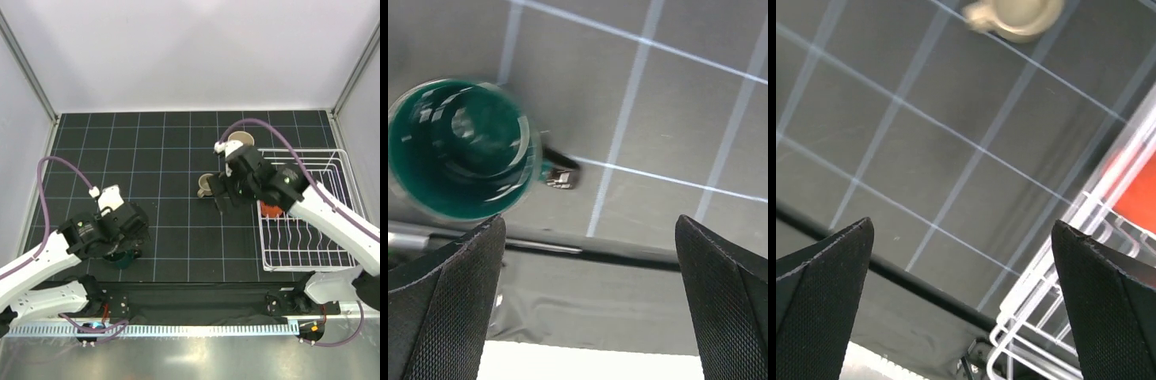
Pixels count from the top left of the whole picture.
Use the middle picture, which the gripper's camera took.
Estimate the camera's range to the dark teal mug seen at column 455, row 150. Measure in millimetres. ~271 mm
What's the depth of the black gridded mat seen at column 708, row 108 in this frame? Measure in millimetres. ~296 mm
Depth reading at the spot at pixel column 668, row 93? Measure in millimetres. ~287 mm
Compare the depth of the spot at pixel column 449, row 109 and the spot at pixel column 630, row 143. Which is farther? The spot at pixel column 630, row 143
